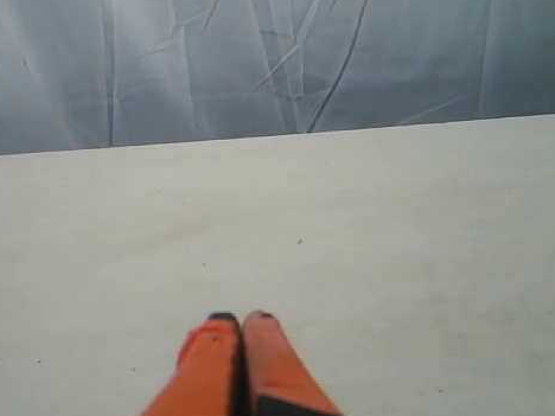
the spot at <14, 295> ↔ the spot at <312, 370> distance (mm)	239
the spot at <14, 295> observed depth (mm)	445
farther of the spot at <304, 203> and the spot at <441, 39>	spot at <441, 39>
nearest pick (the spot at <448, 232>, the spot at <19, 181>)	spot at <448, 232>
the spot at <312, 370> camera depth (mm)	375
distance from the spot at <304, 203> to the spot at <228, 134> (mm)	311
